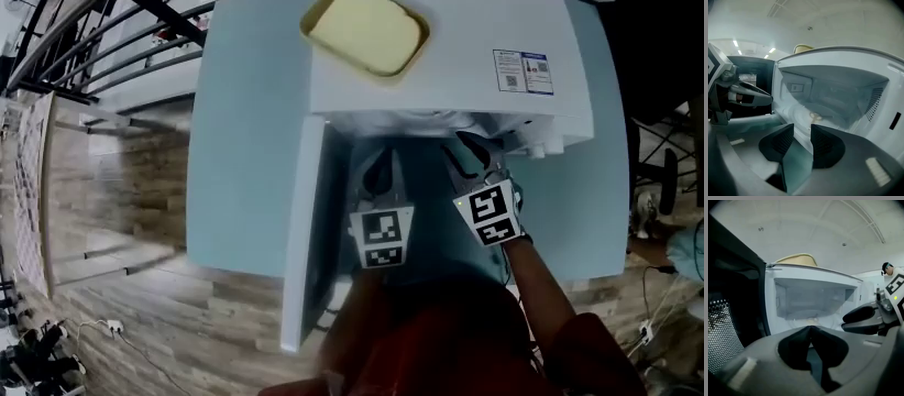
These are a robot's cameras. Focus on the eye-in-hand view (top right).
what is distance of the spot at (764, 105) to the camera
12.0 centimeters
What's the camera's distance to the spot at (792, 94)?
31.8 centimeters
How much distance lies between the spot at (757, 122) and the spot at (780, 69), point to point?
24.2 centimeters
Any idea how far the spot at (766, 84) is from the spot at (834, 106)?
36.0 centimeters
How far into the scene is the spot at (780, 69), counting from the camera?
19.3 centimeters
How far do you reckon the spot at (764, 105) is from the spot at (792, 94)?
20.3 centimeters
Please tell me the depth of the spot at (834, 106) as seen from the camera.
32.0 centimeters
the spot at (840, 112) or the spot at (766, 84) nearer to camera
the spot at (766, 84)
